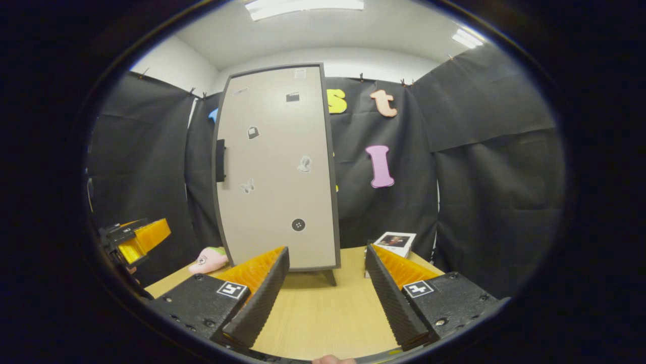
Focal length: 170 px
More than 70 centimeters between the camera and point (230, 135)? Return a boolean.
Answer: false
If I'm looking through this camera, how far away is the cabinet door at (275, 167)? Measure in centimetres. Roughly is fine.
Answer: 46 centimeters
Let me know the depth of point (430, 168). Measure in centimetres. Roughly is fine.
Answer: 98 centimeters
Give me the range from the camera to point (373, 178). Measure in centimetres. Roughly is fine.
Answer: 100 centimeters
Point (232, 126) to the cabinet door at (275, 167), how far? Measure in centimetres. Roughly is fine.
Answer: 23 centimeters
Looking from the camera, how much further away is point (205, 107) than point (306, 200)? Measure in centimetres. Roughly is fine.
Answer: 50 centimeters
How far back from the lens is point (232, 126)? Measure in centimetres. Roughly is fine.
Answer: 45 centimeters
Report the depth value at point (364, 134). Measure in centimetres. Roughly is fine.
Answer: 100 centimeters
